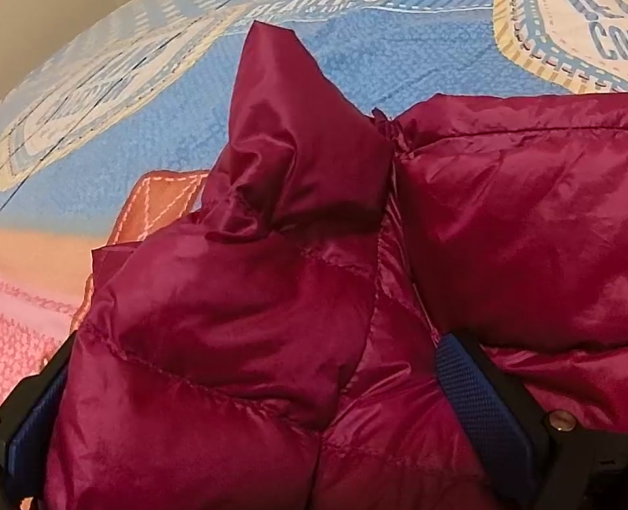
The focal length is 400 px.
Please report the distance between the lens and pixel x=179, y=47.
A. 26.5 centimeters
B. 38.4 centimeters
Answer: B
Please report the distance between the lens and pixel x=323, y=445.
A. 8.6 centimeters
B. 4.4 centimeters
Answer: A
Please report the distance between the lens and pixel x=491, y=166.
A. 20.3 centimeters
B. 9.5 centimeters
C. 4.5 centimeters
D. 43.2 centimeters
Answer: B
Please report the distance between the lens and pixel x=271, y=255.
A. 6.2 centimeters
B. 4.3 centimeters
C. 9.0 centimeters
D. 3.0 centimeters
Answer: C
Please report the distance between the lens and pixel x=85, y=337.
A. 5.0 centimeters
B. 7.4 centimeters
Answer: B
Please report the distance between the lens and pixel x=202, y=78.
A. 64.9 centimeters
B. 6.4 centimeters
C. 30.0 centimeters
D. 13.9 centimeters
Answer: C
